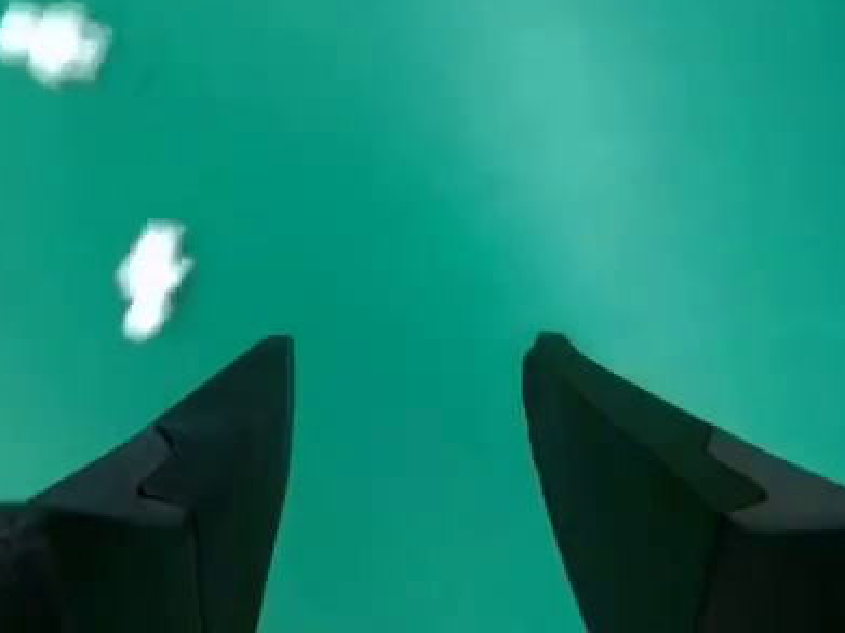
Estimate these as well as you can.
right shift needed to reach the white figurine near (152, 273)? no
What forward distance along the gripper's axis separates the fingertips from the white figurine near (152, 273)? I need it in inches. 5 inches
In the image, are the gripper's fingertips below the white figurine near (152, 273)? yes
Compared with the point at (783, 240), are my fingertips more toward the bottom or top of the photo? bottom
